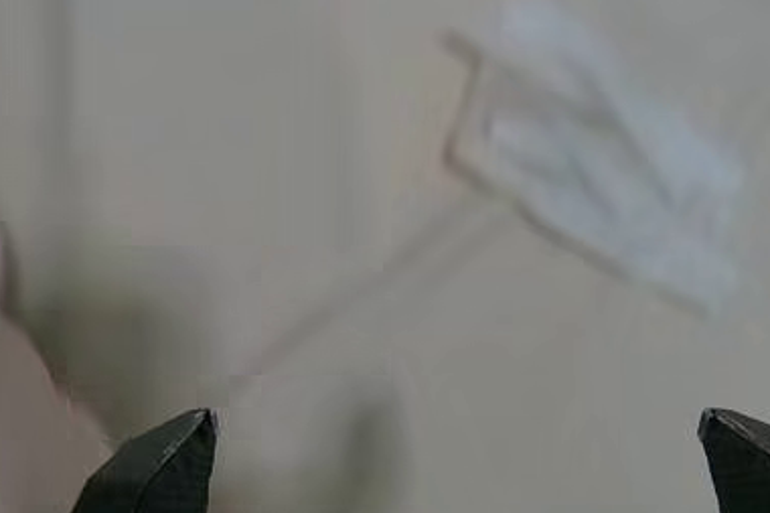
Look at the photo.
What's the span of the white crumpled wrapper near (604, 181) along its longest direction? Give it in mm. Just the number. 127
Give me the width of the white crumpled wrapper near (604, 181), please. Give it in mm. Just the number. 63
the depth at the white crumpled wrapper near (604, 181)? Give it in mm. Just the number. 282
